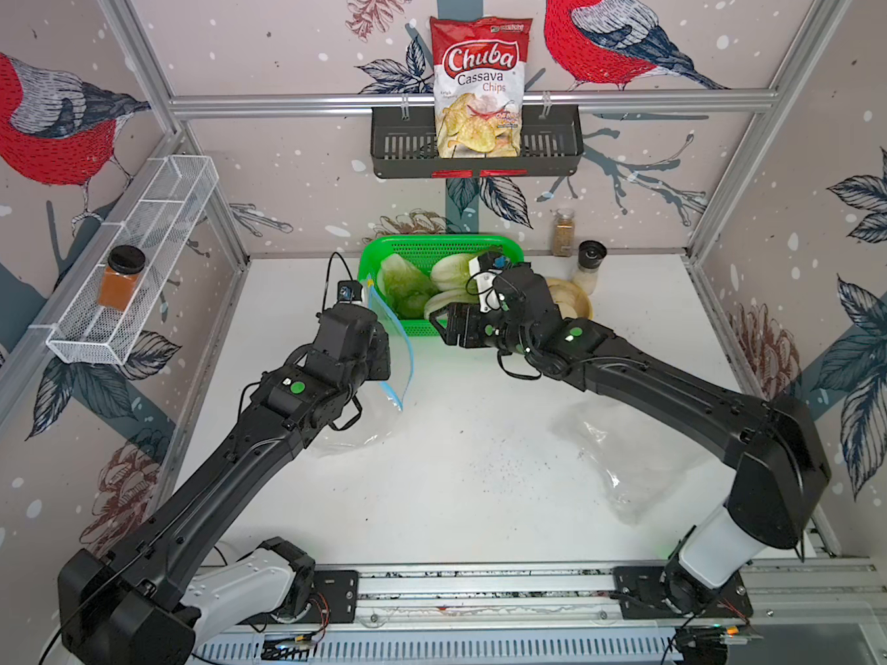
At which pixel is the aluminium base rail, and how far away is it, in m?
(498, 615), 0.736 m
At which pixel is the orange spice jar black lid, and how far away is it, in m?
(125, 263), 0.673 m
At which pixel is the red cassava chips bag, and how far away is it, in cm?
(479, 61), 86.4 cm
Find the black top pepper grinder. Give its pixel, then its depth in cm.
(591, 253), 107.7 cm
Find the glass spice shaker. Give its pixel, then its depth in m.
(564, 222), 1.204 m
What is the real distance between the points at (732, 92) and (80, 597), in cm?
122.9
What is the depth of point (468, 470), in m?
0.89
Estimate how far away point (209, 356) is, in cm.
110.3
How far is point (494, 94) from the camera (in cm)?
86.6
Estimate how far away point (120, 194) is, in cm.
83.5
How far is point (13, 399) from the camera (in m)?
0.58
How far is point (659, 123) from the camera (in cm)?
104.0
